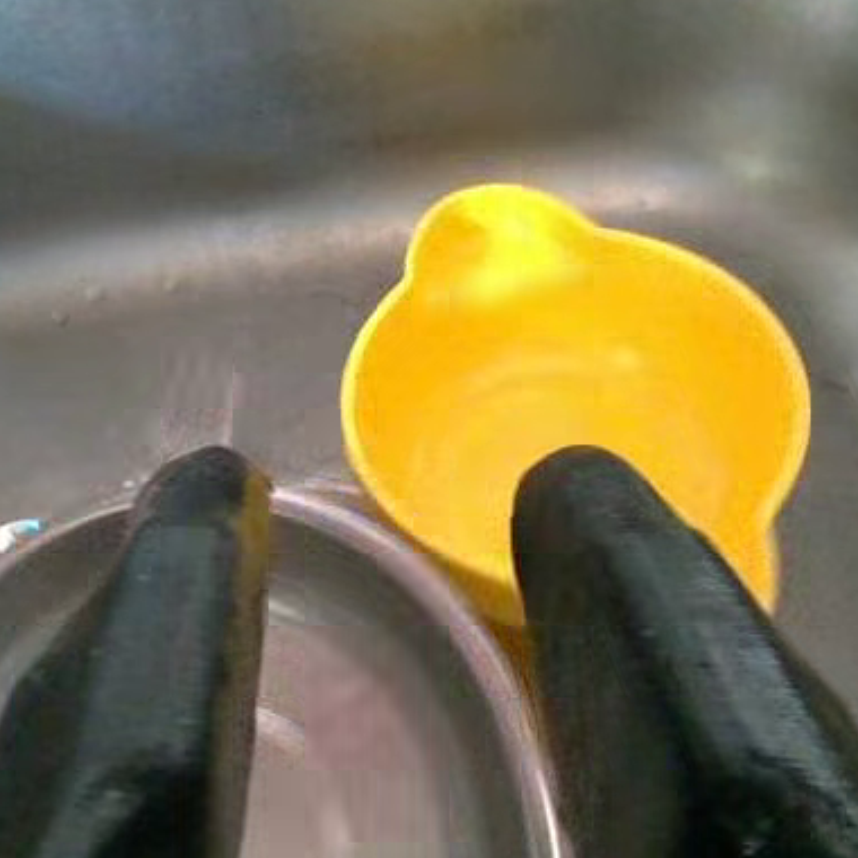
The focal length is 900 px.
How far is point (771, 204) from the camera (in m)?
0.28
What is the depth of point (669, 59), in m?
0.27
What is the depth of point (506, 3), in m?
0.25
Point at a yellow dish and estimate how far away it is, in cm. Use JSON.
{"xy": [538, 330], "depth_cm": 23.0}
